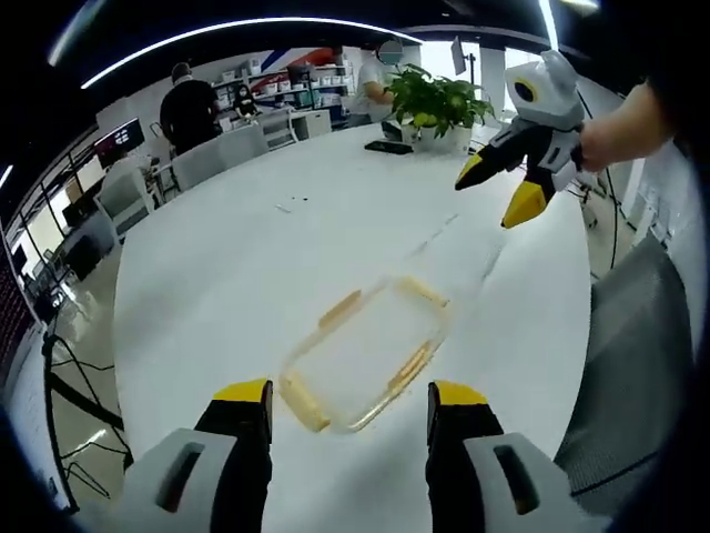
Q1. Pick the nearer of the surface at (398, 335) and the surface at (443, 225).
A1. the surface at (398, 335)

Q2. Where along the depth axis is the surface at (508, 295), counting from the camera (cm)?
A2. 26 cm

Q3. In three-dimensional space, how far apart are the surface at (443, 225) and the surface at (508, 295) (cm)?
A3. 17 cm

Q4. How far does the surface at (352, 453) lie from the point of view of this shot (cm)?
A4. 16 cm

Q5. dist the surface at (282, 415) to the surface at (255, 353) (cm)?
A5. 8 cm

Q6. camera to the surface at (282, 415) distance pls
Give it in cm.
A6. 19 cm

